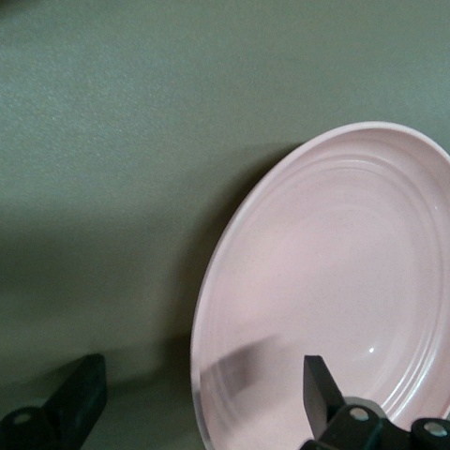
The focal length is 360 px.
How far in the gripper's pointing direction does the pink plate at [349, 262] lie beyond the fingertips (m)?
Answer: roughly 0.038 m
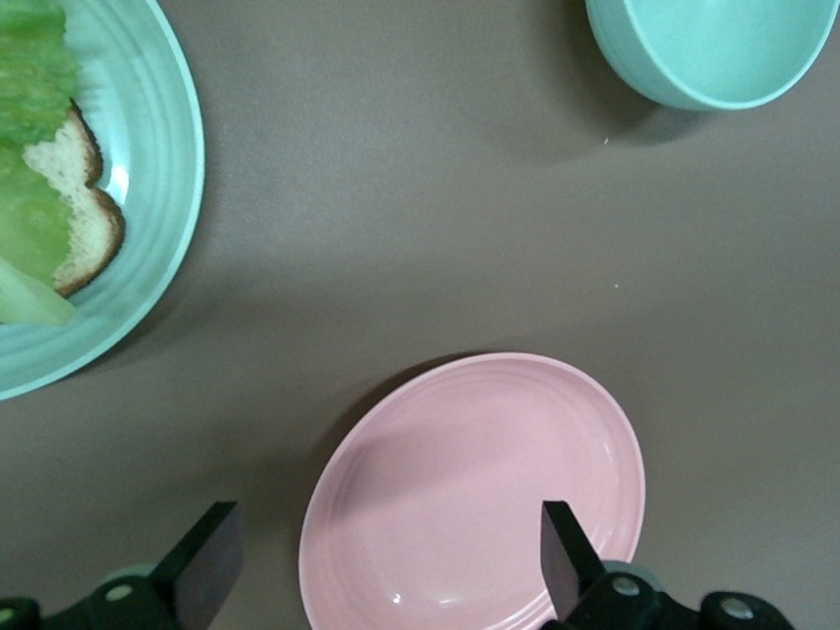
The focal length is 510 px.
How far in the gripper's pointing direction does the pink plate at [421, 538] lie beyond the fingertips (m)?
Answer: roughly 0.110 m
